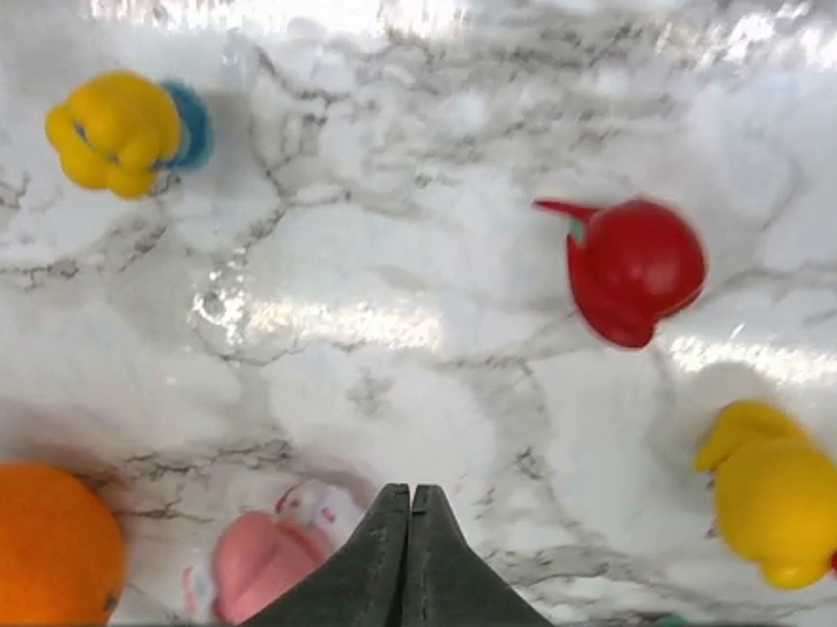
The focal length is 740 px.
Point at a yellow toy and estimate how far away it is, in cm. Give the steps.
Pixel: (785, 499)
Edges: (729, 546), (826, 454)
Span in the image = √((826 - 729)² + (546 - 454)²) = 134 px
Physical span ≈ 3.7 cm
Depth = focal length × physical span / span in the image = 740 × 3.7 / 134 = 20.4 cm
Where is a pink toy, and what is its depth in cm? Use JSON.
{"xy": [269, 552], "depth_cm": 25.4}
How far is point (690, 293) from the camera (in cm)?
18.6
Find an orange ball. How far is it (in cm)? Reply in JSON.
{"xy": [12, 546], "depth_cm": 22.9}
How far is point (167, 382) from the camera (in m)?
0.263
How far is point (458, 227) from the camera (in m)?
0.231
